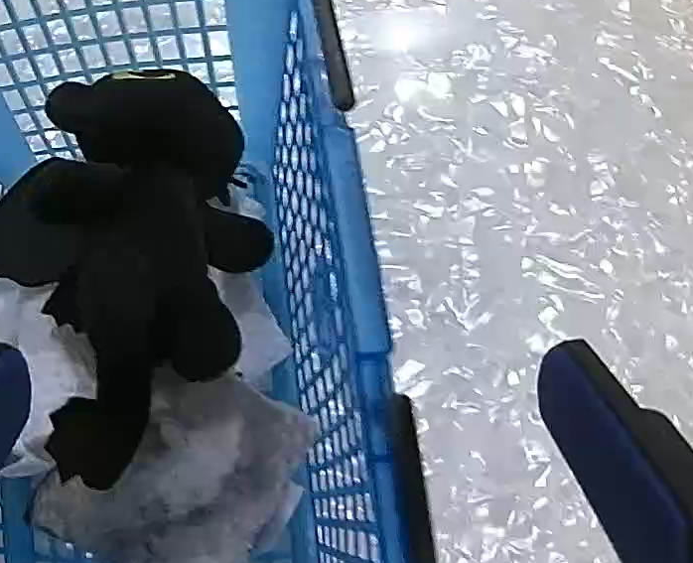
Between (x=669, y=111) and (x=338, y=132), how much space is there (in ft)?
0.93

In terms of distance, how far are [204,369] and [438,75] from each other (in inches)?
9.14

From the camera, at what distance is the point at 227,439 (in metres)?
0.22

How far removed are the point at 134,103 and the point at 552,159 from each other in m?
0.23

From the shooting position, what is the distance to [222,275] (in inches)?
9.60

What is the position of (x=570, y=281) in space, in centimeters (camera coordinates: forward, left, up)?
(30.0, -11.5, -0.3)

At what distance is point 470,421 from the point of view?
0.27 m

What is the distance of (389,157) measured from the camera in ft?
1.05

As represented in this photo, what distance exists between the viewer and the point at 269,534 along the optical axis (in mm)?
227

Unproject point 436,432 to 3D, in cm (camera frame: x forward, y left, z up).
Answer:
(27.0, -4.1, -6.9)

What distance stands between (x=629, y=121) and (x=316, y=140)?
25.4cm

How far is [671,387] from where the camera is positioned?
28.1cm

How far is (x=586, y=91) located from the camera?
34.4 cm

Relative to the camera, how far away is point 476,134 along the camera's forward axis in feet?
1.08

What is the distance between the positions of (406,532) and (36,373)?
144 mm

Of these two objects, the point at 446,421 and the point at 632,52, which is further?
the point at 632,52

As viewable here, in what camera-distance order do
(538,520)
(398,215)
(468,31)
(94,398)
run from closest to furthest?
(94,398)
(538,520)
(398,215)
(468,31)

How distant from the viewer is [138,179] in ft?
0.67

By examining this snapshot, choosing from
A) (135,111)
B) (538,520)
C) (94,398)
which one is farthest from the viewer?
(538,520)

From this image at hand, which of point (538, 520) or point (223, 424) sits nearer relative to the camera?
point (223, 424)

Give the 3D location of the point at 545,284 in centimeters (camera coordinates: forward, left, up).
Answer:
(29.9, -10.1, -0.4)

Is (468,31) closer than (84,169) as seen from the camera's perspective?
No

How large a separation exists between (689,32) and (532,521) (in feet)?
1.15
